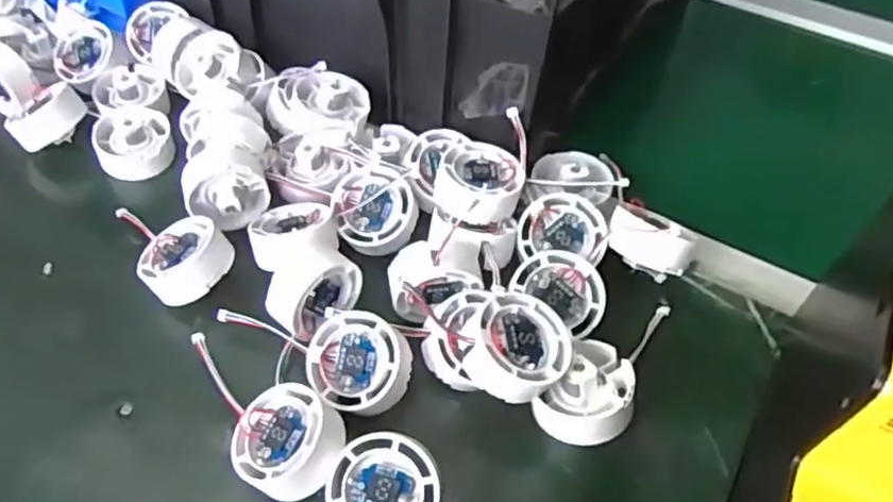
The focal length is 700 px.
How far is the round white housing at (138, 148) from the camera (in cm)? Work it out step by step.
Opposite edges: (91, 144), (175, 144)
Physical span ≈ 6.2 cm
Span in pixels = 175 − 91 = 84 px
Depth = focal length × physical span / span in pixels = 700 × 6.2 / 84 = 51.7 cm
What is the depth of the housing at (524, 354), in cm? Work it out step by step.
Opposite edges: (541, 300), (496, 398)
Physical span ≈ 5.7 cm
Span in pixels = √((541 − 496)² + (398 − 300)²) = 108 px
Depth = focal length × physical span / span in pixels = 700 × 5.7 / 108 = 36.9 cm
